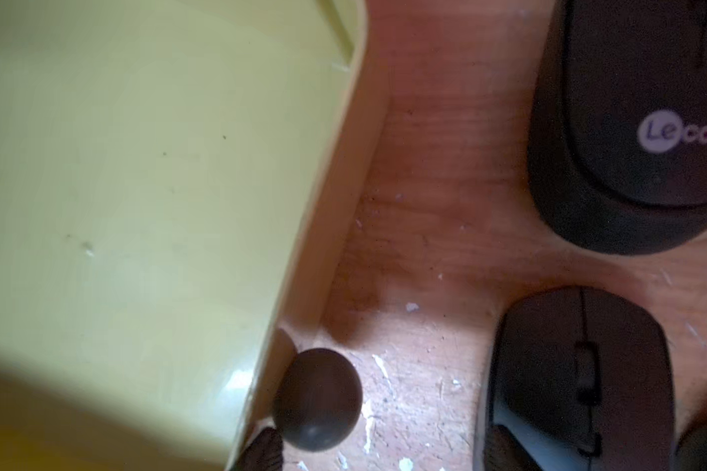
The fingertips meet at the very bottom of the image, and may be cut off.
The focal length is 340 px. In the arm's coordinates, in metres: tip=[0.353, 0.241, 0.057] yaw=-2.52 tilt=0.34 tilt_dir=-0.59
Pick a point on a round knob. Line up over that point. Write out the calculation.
Round knob: pixel (318, 401)
Spot straight below the gripper: (401, 377)
Error right in the image ~ -0.019 m
Error up in the image ~ 0.013 m (measured parallel to the ground, though from here the point appears below the landing spot)
Image right, in the arm's axes = (cos(yaw), sin(yaw)) = (cos(-2.52), sin(-2.52)) = (-0.813, -0.582)
Image up, in the arm's axes = (-sin(yaw), cos(yaw)) = (0.582, -0.813)
Move = error right * image right + error up * image up = -0.019 * (-0.813, -0.582) + 0.013 * (0.582, -0.813) = (0.023, 0.000) m
New position = tip + move = (0.353, 0.241) + (0.023, 0.000) = (0.376, 0.241) m
Length of the move = sqrt(0.023**2 + 0.000**2) = 0.023 m
Lined up before the move (within 0.02 m)? 0.023 >= 0.02, so no
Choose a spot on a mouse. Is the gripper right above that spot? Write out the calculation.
Mouse: pixel (585, 377)
Spot straight below the gripper: (401, 377)
Error right in the image ~ 0.059 m
Error up in the image ~ 0.014 m
Image right, in the arm's axes = (cos(yaw), sin(yaw)) = (cos(-2.52), sin(-2.52)) = (-0.813, -0.582)
Image up, in the arm's axes = (-sin(yaw), cos(yaw)) = (0.582, -0.813)
Move = error right * image right + error up * image up = 0.059 * (-0.813, -0.582) + 0.014 * (0.582, -0.813) = (-0.040, -0.046) m
New position = tip + move = (0.353, 0.241) + (-0.040, -0.046) = (0.313, 0.195) m
Length of the move = sqrt((-0.040)**2 + (-0.046)**2) = 0.061 m
Lined up (within 0.02 m)? 0.061 >= 0.02, so no
